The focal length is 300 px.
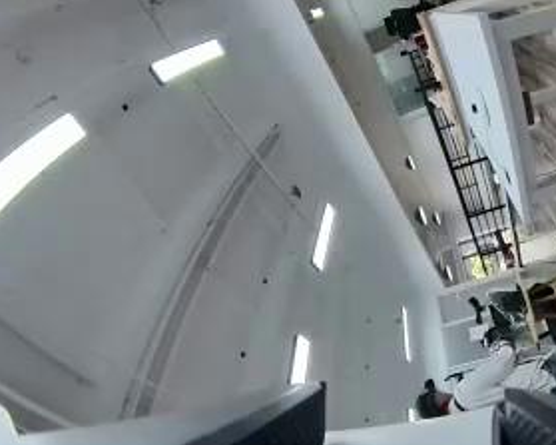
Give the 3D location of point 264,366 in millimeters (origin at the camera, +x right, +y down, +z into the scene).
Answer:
(-220, 1490, 3141)

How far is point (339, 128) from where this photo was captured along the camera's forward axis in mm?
4427

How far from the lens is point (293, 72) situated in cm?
410.8

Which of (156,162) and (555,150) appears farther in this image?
(156,162)

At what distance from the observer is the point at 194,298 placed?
2.612 m

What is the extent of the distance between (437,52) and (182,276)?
2447mm

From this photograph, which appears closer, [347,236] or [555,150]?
[555,150]

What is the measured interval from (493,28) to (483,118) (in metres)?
0.285

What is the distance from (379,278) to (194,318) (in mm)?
4164

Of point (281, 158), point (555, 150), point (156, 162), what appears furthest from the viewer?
point (281, 158)

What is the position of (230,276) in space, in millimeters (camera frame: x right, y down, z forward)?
(-497, 538, 3241)

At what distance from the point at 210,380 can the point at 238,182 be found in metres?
1.985

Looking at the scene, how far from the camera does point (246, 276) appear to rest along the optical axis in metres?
3.418

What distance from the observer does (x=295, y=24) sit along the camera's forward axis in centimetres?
367.3

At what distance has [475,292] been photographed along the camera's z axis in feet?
16.757

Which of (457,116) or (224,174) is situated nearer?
(457,116)

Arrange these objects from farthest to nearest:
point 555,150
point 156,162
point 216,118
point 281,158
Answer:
point 281,158, point 216,118, point 156,162, point 555,150

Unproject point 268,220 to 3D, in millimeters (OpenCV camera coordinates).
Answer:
(-128, -26, 4030)

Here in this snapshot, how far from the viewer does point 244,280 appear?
337.9 centimetres

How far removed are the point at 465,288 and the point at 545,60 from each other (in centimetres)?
516.8

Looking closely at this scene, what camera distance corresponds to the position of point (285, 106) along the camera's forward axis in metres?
4.483

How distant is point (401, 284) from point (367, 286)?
98.5cm

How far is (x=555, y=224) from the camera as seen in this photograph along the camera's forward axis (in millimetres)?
1971
